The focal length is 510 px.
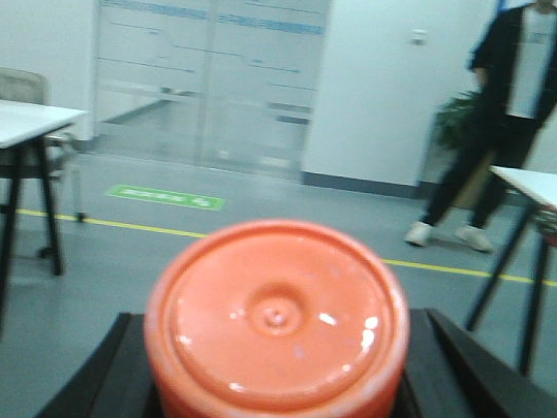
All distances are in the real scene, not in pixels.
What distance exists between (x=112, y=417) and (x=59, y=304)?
2140 millimetres

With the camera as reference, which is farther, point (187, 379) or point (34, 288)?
point (34, 288)

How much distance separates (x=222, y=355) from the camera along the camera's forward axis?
0.266 ft

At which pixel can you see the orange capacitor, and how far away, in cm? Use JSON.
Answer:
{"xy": [275, 326], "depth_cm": 8.5}

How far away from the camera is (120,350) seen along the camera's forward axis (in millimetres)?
92

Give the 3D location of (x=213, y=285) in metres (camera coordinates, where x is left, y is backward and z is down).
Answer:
(0.012, -0.090, 0.014)

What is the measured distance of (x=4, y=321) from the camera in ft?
6.024

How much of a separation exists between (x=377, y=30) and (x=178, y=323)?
124.02 inches

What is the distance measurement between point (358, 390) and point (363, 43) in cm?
320.7

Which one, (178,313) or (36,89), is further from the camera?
(36,89)

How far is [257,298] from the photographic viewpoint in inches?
3.51

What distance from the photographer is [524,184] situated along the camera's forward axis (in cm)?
163.1

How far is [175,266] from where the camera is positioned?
0.094 metres

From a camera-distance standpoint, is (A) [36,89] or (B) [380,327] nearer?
(B) [380,327]

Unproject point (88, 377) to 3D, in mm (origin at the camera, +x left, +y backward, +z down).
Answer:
(32, -86, 28)

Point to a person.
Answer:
[519,88]

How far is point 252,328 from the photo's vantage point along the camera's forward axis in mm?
85

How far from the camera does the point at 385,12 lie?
2.967m
